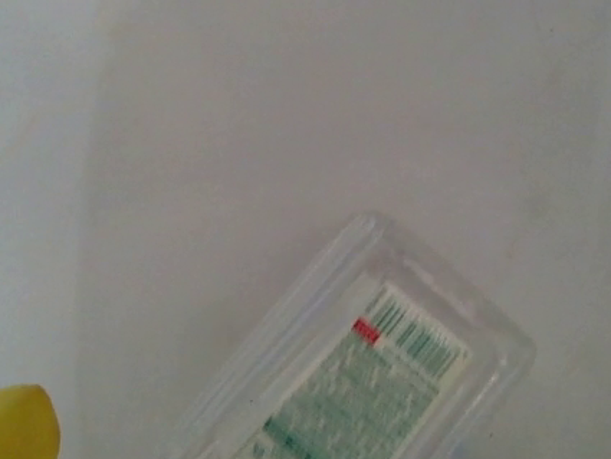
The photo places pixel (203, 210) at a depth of 0.19 m.
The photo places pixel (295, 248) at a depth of 0.19 m.
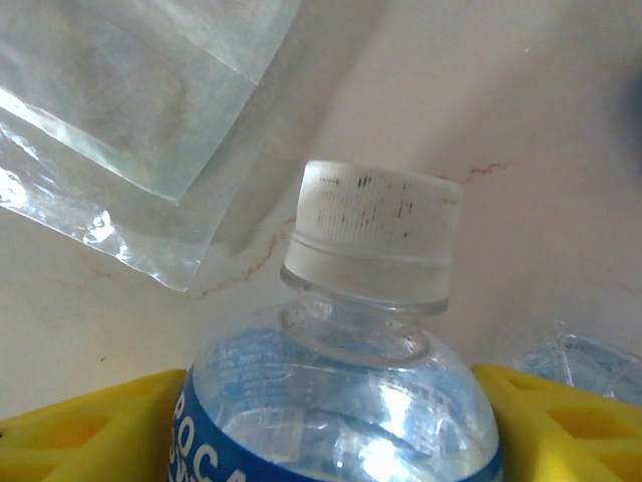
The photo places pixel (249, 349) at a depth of 0.08 m.
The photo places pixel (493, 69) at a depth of 0.11 m.
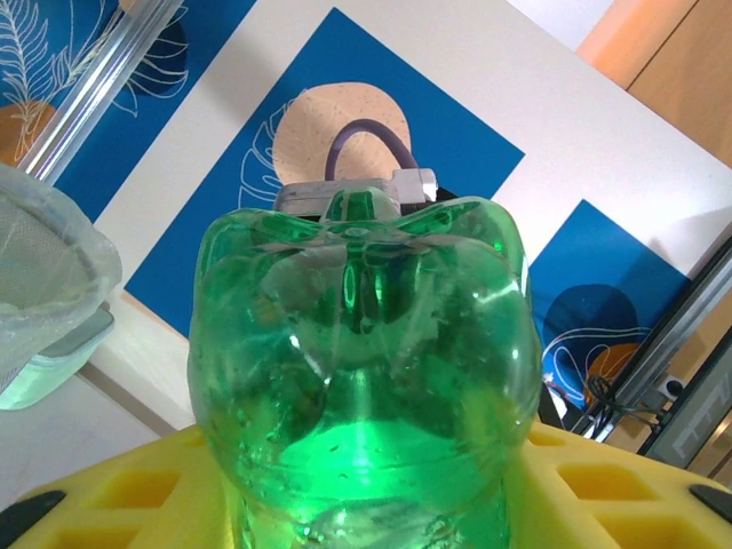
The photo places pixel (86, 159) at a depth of 0.78 m.
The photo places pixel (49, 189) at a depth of 0.45 m.
